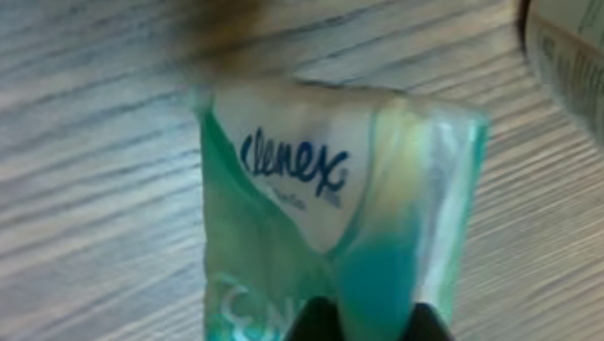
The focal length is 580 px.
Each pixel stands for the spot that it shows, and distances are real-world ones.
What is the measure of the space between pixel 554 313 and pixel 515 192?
92 mm

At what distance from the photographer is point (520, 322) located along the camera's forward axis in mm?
252

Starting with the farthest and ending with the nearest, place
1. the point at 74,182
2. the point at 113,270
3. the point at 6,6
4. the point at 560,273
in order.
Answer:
the point at 560,273 → the point at 113,270 → the point at 74,182 → the point at 6,6

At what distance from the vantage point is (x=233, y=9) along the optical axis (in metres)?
0.132

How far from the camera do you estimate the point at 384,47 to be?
146 millimetres

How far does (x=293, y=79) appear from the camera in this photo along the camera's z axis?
147 millimetres

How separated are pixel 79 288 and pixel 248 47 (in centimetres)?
8.9

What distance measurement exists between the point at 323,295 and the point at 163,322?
11.6 centimetres

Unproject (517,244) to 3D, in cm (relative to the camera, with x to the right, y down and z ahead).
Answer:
(8.2, 2.8, 21.4)

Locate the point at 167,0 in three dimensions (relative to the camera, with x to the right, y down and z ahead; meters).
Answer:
(-0.028, -0.037, 0.128)

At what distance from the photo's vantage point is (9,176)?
150 mm

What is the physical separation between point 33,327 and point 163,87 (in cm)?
9.0

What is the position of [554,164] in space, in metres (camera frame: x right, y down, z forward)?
(0.086, -0.002, 0.189)

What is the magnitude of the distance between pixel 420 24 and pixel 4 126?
10.0cm

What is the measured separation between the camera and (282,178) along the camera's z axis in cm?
10.4

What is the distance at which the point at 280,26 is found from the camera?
5.36 inches

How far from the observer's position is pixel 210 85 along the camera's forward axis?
0.471ft

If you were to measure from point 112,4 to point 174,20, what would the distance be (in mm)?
13

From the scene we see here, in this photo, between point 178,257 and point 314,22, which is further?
point 178,257

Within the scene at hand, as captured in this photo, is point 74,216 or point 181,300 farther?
point 181,300

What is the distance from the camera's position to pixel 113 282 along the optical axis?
181 mm

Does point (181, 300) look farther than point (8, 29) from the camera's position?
Yes

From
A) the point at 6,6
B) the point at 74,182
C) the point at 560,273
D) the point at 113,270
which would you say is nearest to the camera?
the point at 6,6
